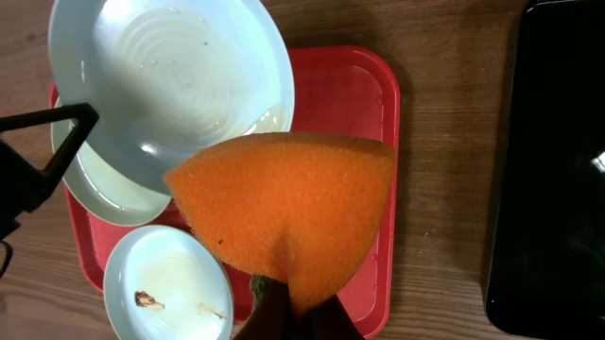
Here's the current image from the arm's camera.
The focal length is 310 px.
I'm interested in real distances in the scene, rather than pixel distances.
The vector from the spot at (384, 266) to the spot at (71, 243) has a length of 42.9 cm.
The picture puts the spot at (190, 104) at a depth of 24.2 cm.
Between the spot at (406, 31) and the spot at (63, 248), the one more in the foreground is the spot at (406, 31).
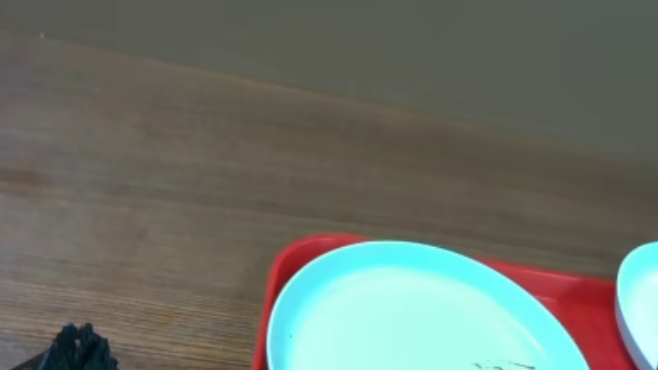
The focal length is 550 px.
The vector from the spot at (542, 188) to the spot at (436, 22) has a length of 20.5 cm.
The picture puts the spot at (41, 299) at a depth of 30.4 cm.
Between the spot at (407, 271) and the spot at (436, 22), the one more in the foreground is the spot at (407, 271).
